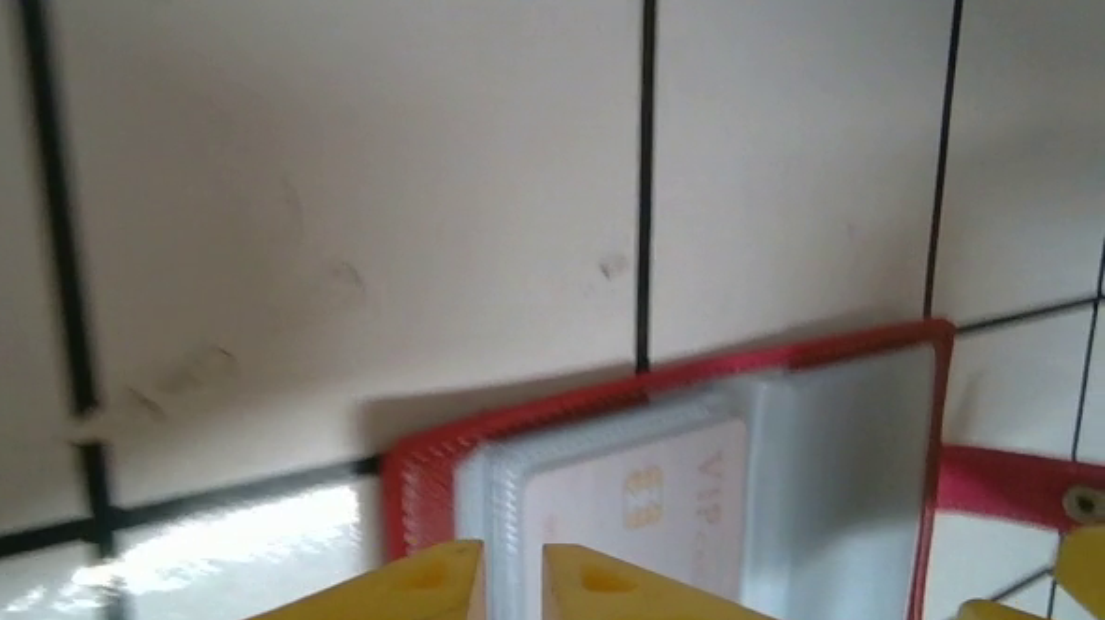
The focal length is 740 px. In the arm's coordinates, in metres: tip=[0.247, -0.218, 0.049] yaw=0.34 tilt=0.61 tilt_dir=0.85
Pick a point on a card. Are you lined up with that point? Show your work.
Card: pixel (629, 501)
Going straight down, the gripper lands at: (404, 483)
Gap right in the picture ≈ 0.045 m
Gap up in the picture ≈ -0.012 m
Picture right, in the arm's axes = (cos(yaw), sin(yaw)) = (cos(0.34), sin(0.34)) = (0.943, 0.333)
Picture up, in the arm's axes = (-sin(yaw), cos(yaw)) = (-0.333, 0.943)
Move = gap right * picture right + gap up * picture up = 0.045 * (0.943, 0.333) + (-0.012) * (-0.333, 0.943) = (0.046, 0.004) m
New position = tip + move = (0.247, -0.218) + (0.046, 0.004) = (0.293, -0.214) m
Length of the move = sqrt(0.046^2 + 0.004^2) = 0.046 m
Lined up (within 0.02 m)? 0.046 >= 0.02, so no
